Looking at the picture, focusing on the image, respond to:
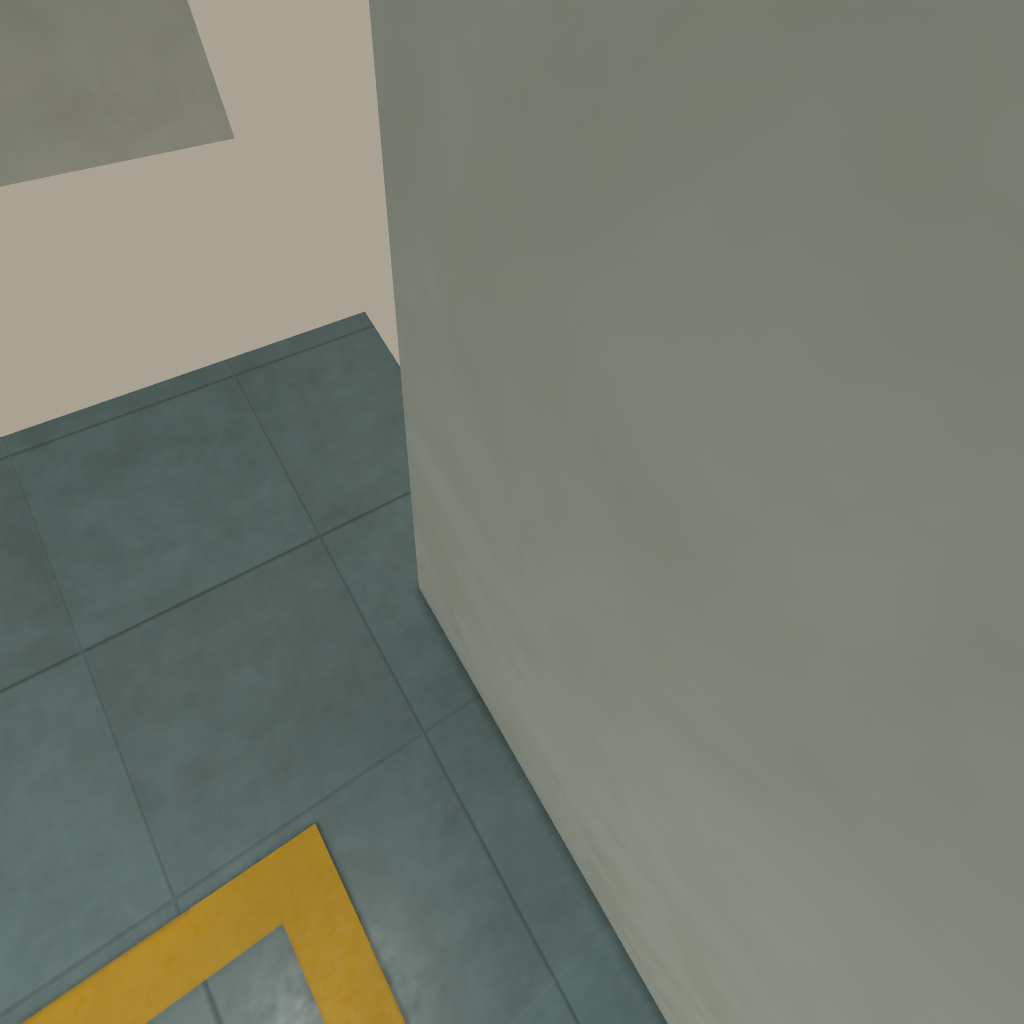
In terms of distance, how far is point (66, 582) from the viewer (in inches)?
72.92

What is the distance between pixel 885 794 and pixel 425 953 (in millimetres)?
1945

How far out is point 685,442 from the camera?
274mm

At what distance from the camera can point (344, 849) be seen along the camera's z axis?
5.540 ft

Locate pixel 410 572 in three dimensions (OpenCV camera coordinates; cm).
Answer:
(-42.9, 25.6, 206.9)

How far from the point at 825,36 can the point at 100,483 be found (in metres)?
2.57

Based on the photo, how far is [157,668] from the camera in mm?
1797

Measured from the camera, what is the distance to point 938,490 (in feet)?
0.57

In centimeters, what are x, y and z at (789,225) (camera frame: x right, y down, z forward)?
(10.0, -10.3, 17.6)

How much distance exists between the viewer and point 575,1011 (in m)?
1.63

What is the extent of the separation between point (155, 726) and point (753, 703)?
2091 millimetres

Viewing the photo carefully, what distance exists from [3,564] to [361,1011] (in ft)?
6.59

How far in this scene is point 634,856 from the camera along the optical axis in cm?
88.5

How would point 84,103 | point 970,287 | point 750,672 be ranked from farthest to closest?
1. point 84,103
2. point 750,672
3. point 970,287

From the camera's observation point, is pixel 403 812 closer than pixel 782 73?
No

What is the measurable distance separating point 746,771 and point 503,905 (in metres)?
1.77

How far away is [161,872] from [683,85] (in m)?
2.28

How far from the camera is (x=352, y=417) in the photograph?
7.509 feet

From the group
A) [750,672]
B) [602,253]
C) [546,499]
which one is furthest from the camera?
[546,499]

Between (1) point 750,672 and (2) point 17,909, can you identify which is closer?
(1) point 750,672

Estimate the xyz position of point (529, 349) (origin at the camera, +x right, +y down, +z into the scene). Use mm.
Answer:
(13, -124, 373)

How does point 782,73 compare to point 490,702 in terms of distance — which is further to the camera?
point 490,702

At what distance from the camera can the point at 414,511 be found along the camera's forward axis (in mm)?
1214
